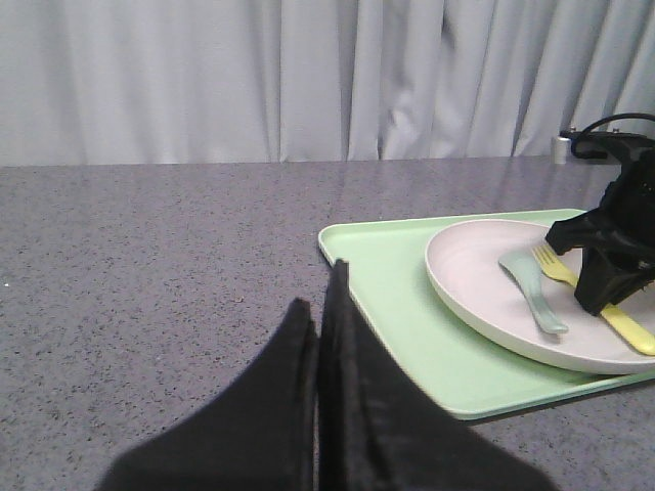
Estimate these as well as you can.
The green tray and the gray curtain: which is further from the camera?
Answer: The gray curtain
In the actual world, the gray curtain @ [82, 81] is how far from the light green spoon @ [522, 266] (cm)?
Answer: 54.9 centimeters
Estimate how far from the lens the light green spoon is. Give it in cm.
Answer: 47.9 centimeters
